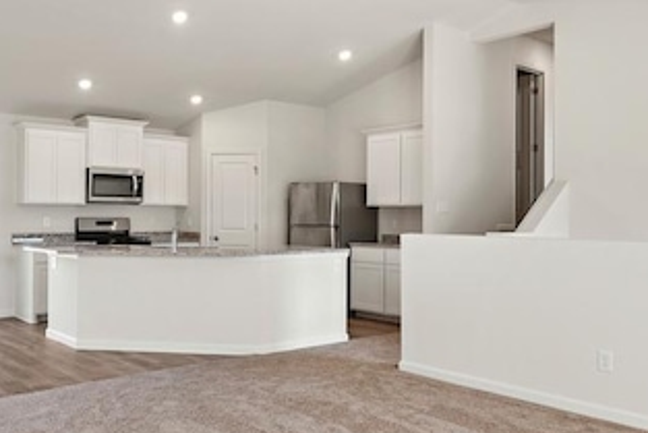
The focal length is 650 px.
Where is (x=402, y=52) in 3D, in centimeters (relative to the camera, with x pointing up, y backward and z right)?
(175, -716, 80)

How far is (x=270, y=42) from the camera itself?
247 inches

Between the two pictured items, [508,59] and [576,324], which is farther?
[508,59]

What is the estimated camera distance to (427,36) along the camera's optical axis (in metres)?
6.52

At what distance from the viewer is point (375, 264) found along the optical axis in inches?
299

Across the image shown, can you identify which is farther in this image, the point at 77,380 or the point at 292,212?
the point at 292,212

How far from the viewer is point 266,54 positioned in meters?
6.54

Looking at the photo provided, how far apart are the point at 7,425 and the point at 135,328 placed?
2044 mm

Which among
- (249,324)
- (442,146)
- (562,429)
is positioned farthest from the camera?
(442,146)

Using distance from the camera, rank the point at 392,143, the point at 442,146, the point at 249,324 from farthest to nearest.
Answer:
the point at 392,143 → the point at 442,146 → the point at 249,324

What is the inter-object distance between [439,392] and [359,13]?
3357 mm

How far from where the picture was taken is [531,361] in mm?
4573

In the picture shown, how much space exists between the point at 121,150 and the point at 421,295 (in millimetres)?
4032

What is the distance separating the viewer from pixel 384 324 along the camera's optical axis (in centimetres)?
739

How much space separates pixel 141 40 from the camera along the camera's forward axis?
5.70 m

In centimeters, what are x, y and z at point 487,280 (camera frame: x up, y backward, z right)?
(-43, -482, 109)

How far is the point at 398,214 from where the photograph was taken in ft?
26.9

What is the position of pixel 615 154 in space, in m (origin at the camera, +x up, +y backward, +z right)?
(0.51, -5.73, 2.29)

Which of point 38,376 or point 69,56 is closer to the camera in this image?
point 38,376

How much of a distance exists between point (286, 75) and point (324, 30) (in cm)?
107

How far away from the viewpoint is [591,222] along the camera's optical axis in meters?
5.84

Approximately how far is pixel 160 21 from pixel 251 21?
82 centimetres

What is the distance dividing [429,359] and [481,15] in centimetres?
335
